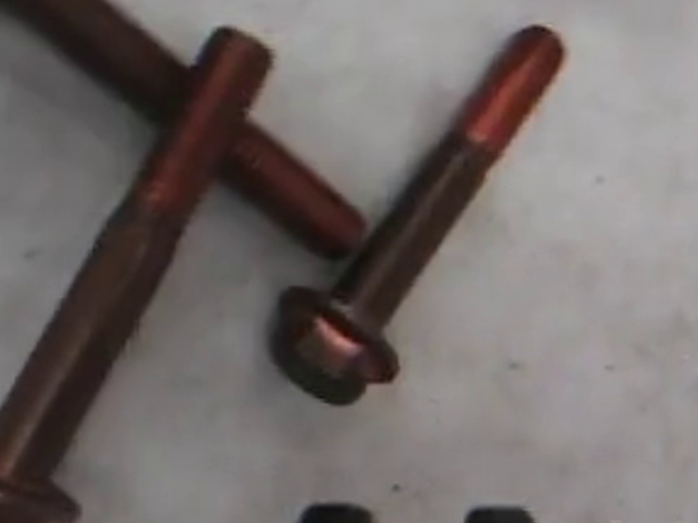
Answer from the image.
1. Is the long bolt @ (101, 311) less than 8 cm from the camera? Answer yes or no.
no
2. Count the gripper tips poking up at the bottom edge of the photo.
There are two dark tips at the bottom edge.
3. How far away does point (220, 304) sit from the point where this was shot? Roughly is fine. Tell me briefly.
Looks like 18 cm.
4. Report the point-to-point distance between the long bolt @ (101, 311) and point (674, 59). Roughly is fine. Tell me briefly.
Around 12 cm.
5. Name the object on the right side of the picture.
A reddish-brown flanged bolt
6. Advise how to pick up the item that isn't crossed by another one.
Grip it across the middle of its shank
